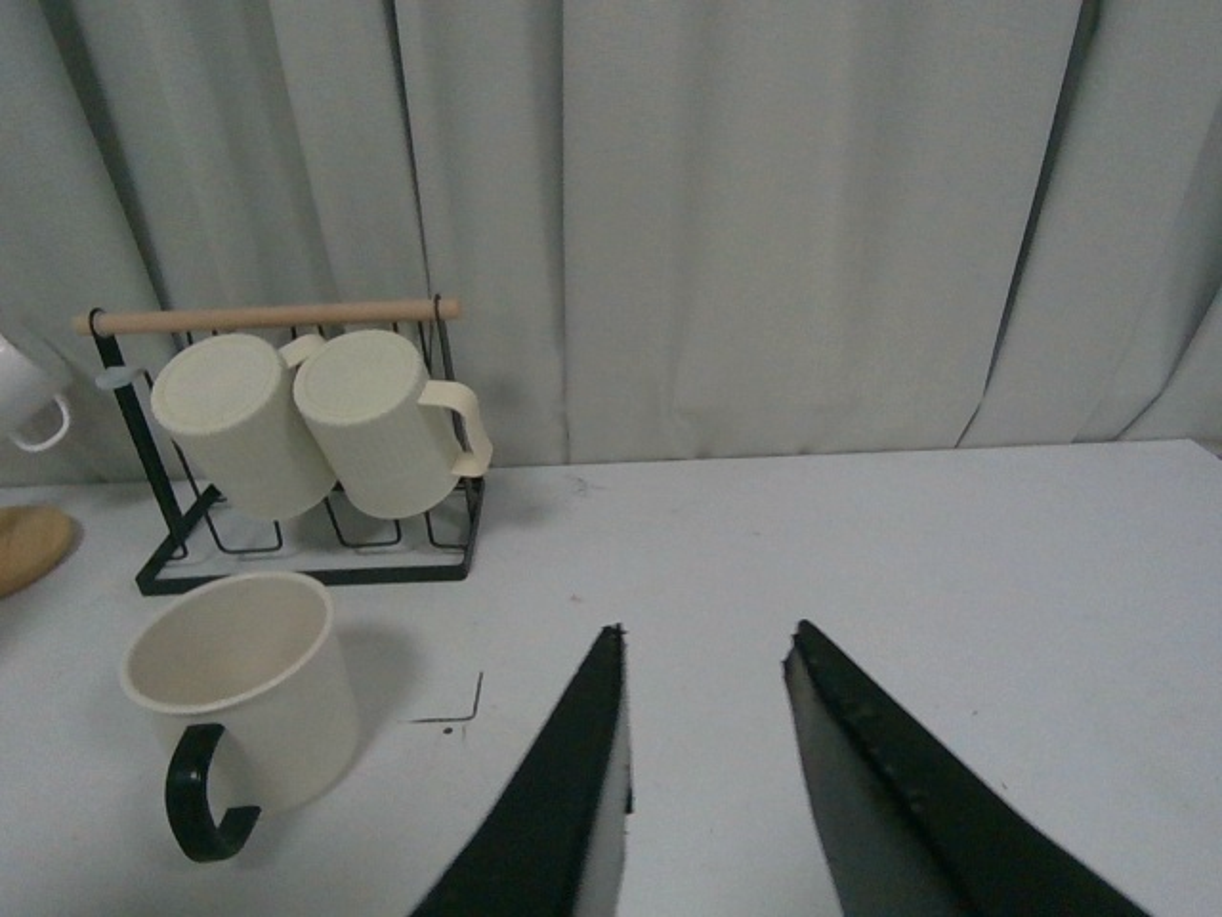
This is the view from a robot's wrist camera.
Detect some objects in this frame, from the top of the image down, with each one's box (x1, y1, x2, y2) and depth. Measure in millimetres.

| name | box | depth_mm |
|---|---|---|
| gray curtain | [0, 0, 1222, 483] | 531 |
| black dish rack | [74, 296, 485, 596] | 542 |
| white mug | [294, 331, 493, 520] | 427 |
| white mug | [151, 334, 336, 520] | 429 |
| white mug | [0, 334, 71, 453] | 504 |
| round wooden board | [0, 506, 74, 598] | 568 |
| white mug | [120, 571, 359, 862] | 411 |

